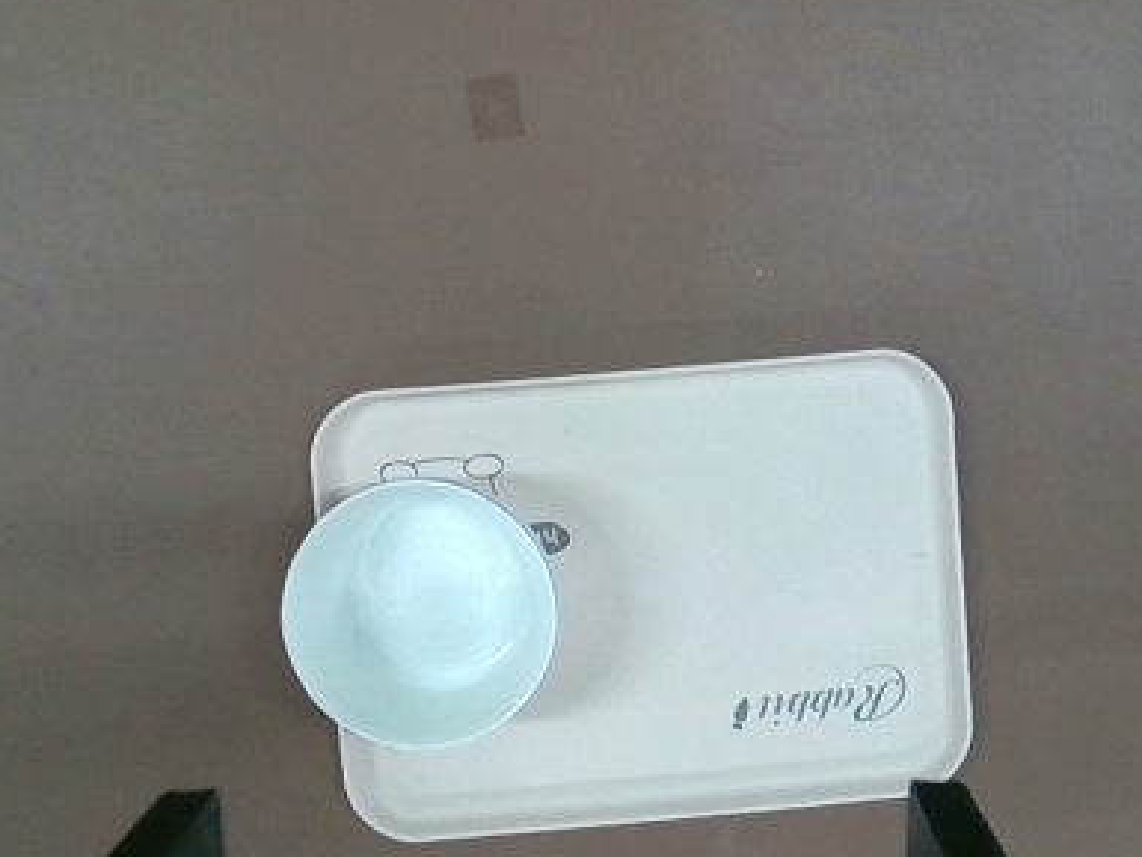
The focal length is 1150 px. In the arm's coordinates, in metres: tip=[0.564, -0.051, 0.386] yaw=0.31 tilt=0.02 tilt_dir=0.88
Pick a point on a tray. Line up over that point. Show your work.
Tray: pixel (743, 523)
Spot straight below the gripper: (611, 438)
Offset right in the picture ~ 0.063 m
Offset up in the picture ~ -0.043 m
Picture right, in the arm's axes = (cos(yaw), sin(yaw)) = (cos(0.31), sin(0.31)) = (0.952, 0.305)
Picture up, in the arm's axes = (-sin(yaw), cos(yaw)) = (-0.305, 0.952)
Move = offset right * picture right + offset up * picture up = 0.063 * (0.952, 0.305) + (-0.043) * (-0.305, 0.952) = (0.073, -0.022) m
New position = tip + move = (0.564, -0.051) + (0.073, -0.022) = (0.637, -0.073) m
Distance to move = sqrt(0.073**2 + (-0.022)**2) = 0.076 m
Already lined up (within 0.02 m)? 0.076 >= 0.02, so no
